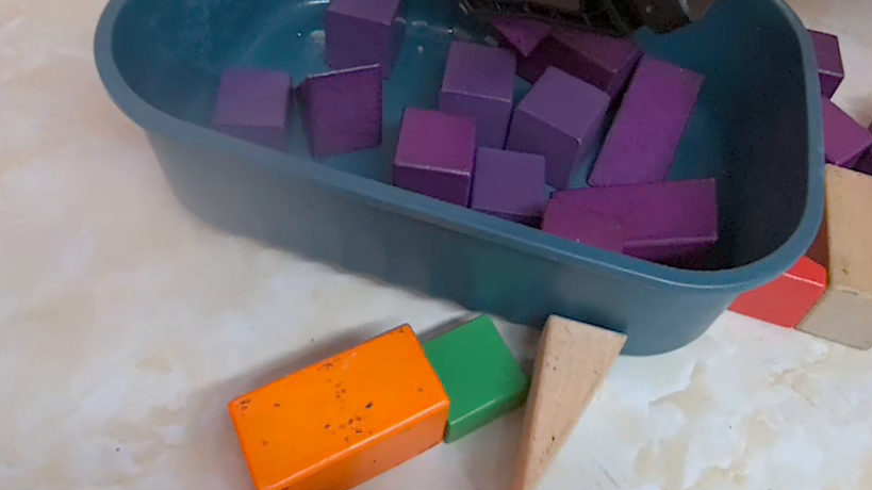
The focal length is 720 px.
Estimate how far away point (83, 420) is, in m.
0.227
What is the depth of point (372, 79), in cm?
27.8
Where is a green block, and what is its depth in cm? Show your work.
Position in the image: (476, 378)
Edges: (453, 330), (491, 421)
Span in pixels = sqrt((491 - 453)**2 + (421 - 330)**2) = 99 px
Actual span ~ 3.1 cm
Depth = focal length * actual span / span in pixels = 720 * 3.1 / 99 = 22.5 cm
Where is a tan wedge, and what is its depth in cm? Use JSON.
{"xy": [548, 404], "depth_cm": 21.6}
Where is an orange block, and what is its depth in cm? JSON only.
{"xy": [338, 418], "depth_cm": 20.6}
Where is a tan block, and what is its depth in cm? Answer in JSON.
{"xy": [859, 258], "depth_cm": 26.1}
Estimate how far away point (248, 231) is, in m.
0.262
